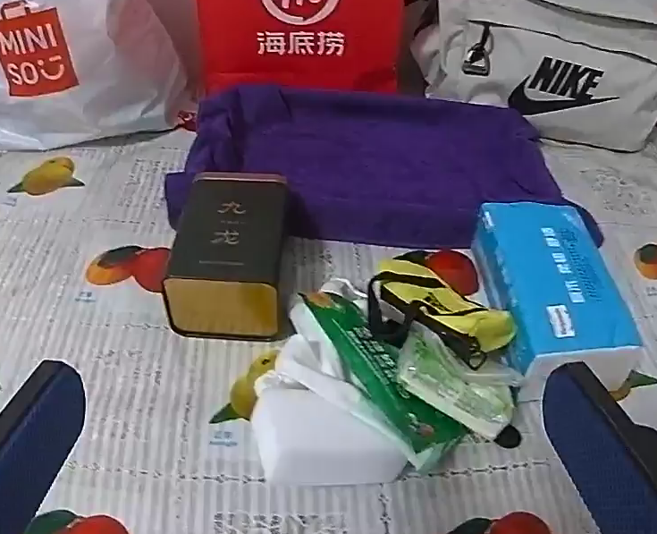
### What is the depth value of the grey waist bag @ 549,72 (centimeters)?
The grey waist bag @ 549,72 sits about 57.2 centimeters away.

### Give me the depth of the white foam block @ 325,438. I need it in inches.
The camera is 11.4 inches from the white foam block @ 325,438.

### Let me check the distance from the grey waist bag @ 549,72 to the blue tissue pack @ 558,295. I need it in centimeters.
~34.0 centimeters

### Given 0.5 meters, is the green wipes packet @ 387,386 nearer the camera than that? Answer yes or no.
Yes

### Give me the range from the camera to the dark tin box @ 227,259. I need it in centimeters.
Depth: 36.2 centimeters.

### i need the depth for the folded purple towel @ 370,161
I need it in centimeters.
I'd say 55.9 centimeters.

